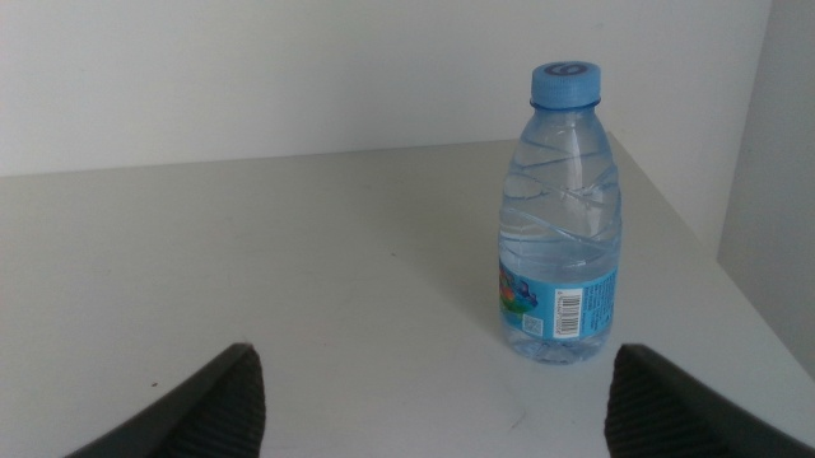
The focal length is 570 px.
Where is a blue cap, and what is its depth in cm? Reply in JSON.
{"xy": [564, 80], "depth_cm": 26.5}
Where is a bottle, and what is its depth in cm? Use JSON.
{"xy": [562, 222], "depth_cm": 29.7}
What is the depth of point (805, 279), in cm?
53.8
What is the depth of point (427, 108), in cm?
61.5
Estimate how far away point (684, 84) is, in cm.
60.0
